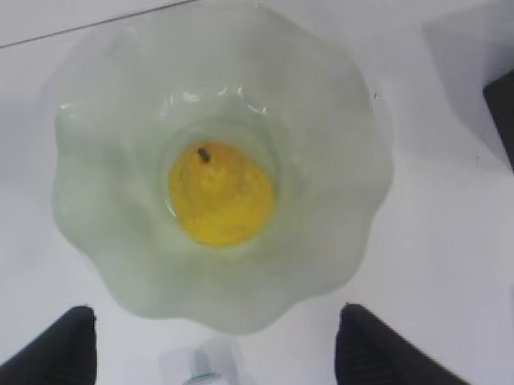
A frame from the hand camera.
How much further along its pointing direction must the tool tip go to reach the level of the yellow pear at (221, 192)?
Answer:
19.1 centimeters along the approach axis.
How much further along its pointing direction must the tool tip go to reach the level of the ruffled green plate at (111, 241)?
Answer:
21.7 centimeters along the approach axis.
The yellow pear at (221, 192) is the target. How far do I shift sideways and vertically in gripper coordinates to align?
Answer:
You'd move 0.6 centimeters right and 2.4 centimeters down.
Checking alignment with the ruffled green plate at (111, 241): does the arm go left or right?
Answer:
Left, that's it.
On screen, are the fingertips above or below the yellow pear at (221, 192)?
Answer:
The fingertips appear below the yellow pear at (221, 192) in the shot.
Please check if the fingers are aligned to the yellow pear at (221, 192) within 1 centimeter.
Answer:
nope
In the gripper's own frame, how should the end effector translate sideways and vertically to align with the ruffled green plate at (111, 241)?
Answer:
It's 7.4 centimeters left and 7.1 centimeters down.
